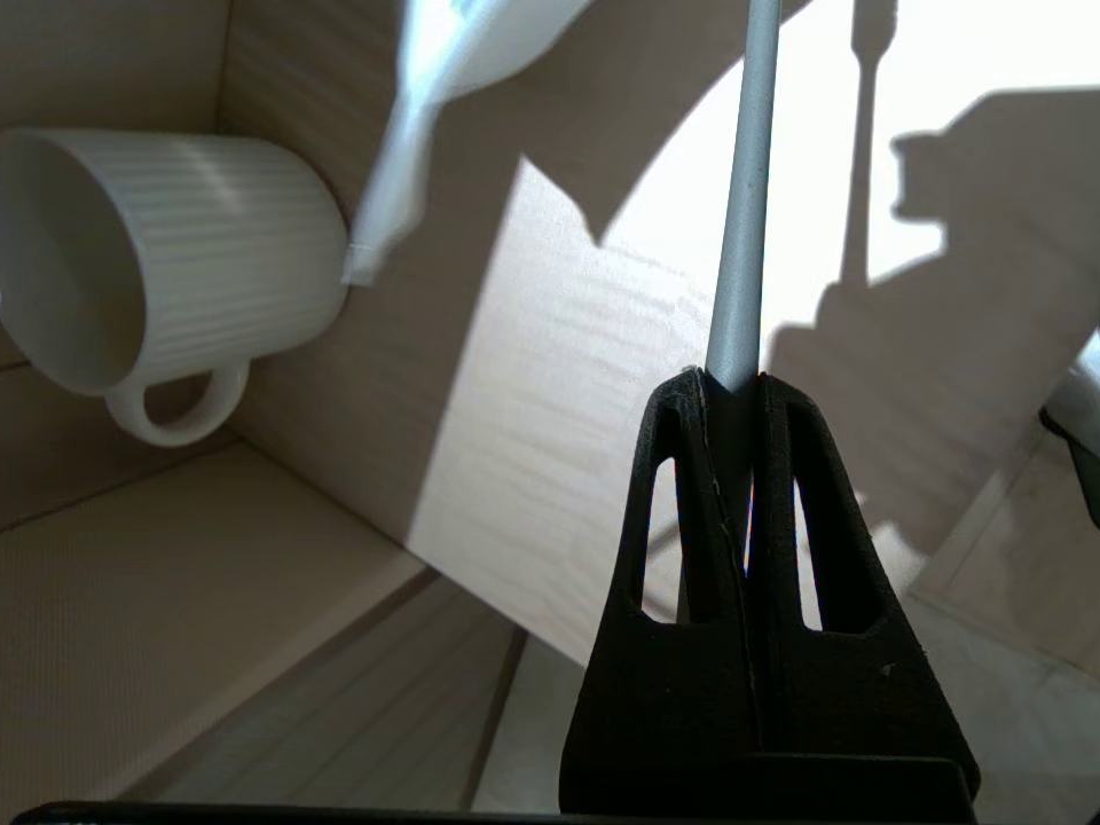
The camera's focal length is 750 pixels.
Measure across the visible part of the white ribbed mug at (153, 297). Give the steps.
Physical size ≈ 11.9 cm
Opposite edges: (145, 440), (163, 133)
Apparent size = √((163 − 145)² + (440 − 133)²) = 308 px
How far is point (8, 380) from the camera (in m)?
0.298
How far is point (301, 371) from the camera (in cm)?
35.2
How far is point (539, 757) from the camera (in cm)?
158.8
